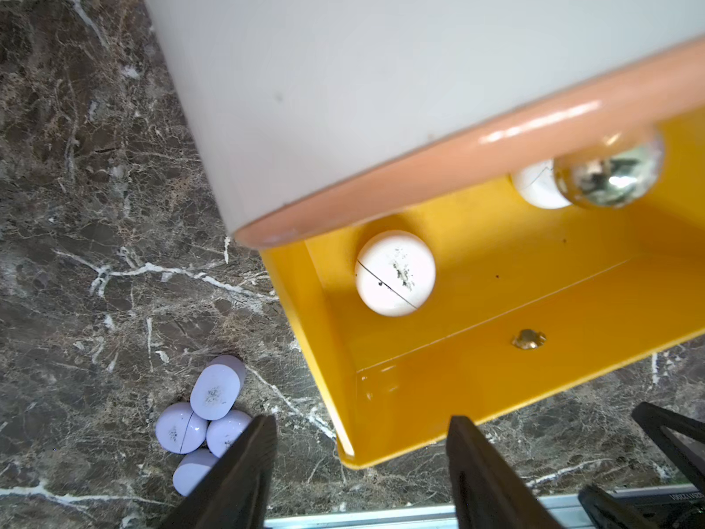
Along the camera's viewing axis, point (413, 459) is 13.3 inches out.
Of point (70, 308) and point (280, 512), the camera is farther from point (280, 512).
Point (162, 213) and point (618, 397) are 20.4 inches apart.
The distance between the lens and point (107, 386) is 12.4 inches.
